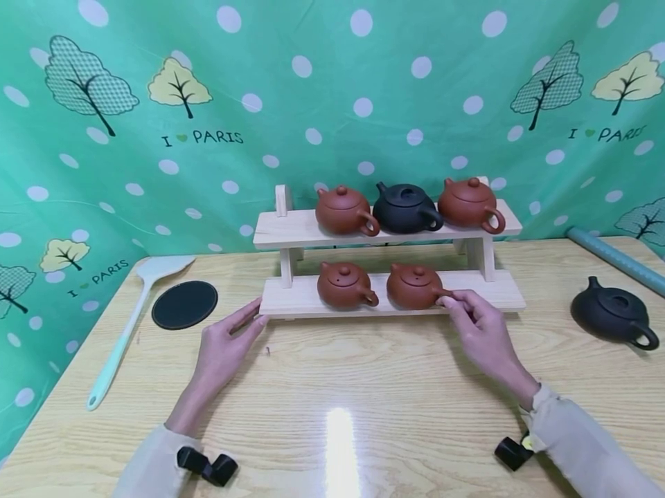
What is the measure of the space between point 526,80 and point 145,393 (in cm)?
70.2

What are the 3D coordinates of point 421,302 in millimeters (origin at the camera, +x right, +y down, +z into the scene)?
(125, 83, 448)

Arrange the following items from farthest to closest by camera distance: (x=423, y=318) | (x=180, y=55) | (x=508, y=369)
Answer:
1. (x=423, y=318)
2. (x=180, y=55)
3. (x=508, y=369)

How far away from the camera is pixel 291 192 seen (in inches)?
22.89

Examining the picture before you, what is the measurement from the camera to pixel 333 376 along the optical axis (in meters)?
0.454

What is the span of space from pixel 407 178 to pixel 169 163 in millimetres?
378

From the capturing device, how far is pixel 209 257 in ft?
2.149

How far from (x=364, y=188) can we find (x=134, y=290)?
0.468 m

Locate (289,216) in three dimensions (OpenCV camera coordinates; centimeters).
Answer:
(-6.9, -5.7, 51.5)

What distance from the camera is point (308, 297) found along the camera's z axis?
499 mm

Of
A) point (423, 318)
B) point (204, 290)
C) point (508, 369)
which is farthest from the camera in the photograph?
point (204, 290)

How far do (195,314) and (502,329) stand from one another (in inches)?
18.32

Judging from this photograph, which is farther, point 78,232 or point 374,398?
point 78,232

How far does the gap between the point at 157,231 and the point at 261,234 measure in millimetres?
254

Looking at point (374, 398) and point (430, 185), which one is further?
point (430, 185)

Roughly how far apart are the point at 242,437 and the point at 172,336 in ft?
0.696

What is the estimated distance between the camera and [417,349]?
1.548 ft

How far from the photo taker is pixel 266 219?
517 millimetres

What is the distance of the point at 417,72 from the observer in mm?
419

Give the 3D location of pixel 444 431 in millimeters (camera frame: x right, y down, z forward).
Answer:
(136, 247, 390)

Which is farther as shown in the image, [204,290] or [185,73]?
[204,290]

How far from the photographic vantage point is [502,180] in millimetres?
554

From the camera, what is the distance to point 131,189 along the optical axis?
542mm
